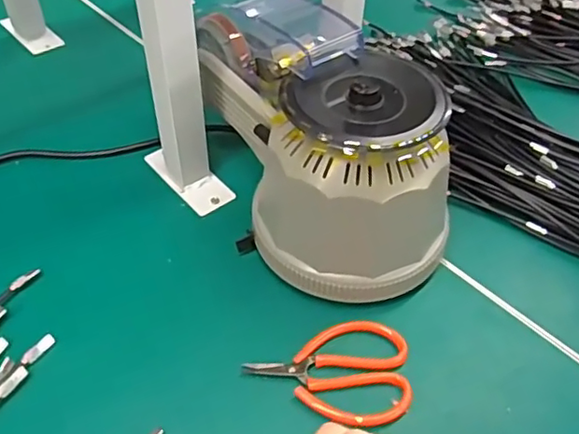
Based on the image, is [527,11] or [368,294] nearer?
[368,294]

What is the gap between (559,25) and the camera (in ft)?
2.35

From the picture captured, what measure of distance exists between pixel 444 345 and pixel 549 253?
134 millimetres

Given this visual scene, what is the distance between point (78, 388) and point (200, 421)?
0.09 meters

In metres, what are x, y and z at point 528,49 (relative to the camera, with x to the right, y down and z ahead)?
(0.305, -0.214, 0.718)

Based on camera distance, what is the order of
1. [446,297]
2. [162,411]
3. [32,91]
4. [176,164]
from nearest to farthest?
[162,411], [446,297], [176,164], [32,91]

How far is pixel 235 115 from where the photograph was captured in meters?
0.50

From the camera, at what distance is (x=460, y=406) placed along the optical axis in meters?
0.41

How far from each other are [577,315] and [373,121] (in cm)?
22.9

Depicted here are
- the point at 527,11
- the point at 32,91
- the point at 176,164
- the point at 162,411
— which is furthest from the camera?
the point at 527,11

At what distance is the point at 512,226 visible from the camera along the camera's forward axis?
50.5 centimetres

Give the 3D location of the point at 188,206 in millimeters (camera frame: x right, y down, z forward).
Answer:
(-91, -10, 527)

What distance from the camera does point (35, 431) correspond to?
0.39m

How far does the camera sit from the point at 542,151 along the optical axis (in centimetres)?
50.5

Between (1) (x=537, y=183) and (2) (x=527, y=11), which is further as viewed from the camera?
(2) (x=527, y=11)

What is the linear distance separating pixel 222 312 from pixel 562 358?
10.01 inches

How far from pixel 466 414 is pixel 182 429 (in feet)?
0.64

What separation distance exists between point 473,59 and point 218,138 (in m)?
0.34

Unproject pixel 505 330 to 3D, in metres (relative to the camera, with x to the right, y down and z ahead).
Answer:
(0.164, 0.085, 0.439)

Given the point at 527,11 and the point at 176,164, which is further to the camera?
the point at 527,11

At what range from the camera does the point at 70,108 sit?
2.192 feet

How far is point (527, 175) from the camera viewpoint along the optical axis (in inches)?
19.88

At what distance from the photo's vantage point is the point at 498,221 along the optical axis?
1.664ft
